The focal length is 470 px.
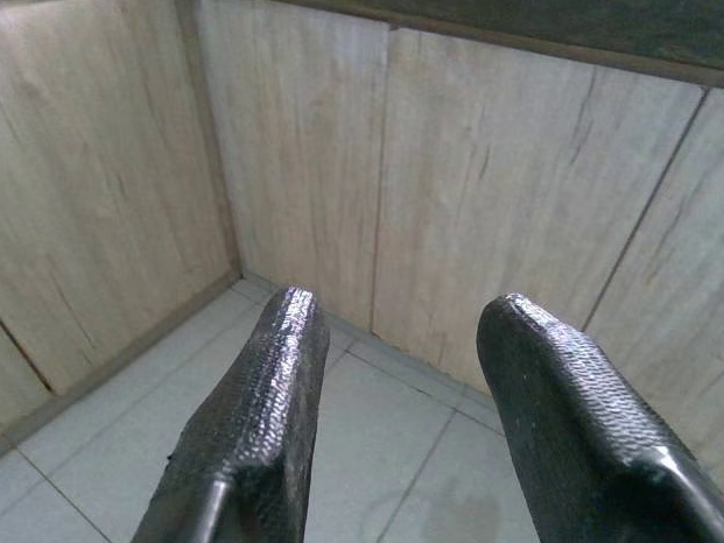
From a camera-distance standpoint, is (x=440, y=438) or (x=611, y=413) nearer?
(x=611, y=413)

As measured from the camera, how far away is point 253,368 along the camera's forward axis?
7.0cm

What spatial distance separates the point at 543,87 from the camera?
1.953 feet

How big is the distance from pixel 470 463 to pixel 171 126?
2.915 feet

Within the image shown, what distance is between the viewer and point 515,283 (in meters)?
0.797

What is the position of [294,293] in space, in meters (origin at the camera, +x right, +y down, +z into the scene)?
(-0.013, 0.004, 0.095)

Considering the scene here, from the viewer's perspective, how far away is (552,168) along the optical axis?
64.9cm

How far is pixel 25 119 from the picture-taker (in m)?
0.736

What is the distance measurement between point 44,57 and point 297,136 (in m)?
0.410

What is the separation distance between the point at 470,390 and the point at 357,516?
1.156ft

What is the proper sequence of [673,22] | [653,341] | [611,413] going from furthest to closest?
[653,341] > [673,22] > [611,413]

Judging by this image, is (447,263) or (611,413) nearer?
(611,413)

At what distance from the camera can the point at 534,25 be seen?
546 mm

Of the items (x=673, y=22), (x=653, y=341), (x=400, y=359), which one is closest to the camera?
(x=673, y=22)

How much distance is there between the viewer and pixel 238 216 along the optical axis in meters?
1.165

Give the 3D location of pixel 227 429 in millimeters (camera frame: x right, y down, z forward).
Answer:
(-17, 20, 61)

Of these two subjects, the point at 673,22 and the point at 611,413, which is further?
the point at 673,22

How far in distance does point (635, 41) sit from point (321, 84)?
47.1 centimetres

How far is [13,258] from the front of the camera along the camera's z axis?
2.643 feet

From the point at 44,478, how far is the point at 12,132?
0.625m

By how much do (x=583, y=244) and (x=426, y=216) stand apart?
0.259 metres

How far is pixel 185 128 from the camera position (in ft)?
3.188

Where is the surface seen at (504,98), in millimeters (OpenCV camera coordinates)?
(191, -232, 633)
